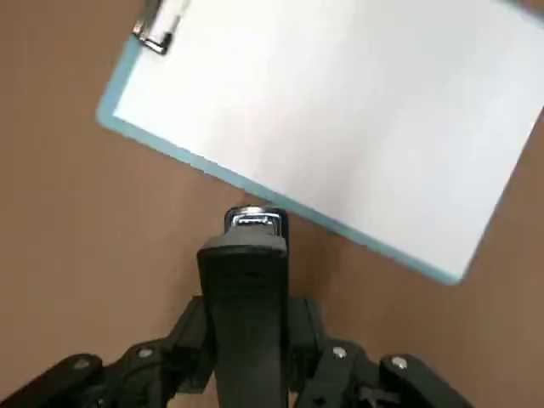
Measured in 3D, the distance from the paper near column 340, row 111 to the dark metal clip near column 157, row 25 is 0.146 m.
Measured in 3D, the distance from the stapler near column 245, row 290 to the point at column 54, row 77 is 0.228 m.
Measured in 3D, the distance from the point at column 389, row 247 to the point at column 97, row 269 is 0.224 m.
Measured in 3D, the distance from the point at column 211, row 60 to the point at column 350, row 123 is 0.113 m.
Measured in 3D, the distance from the point at column 439, row 235 to the point at column 507, row 189 is 0.069 m.
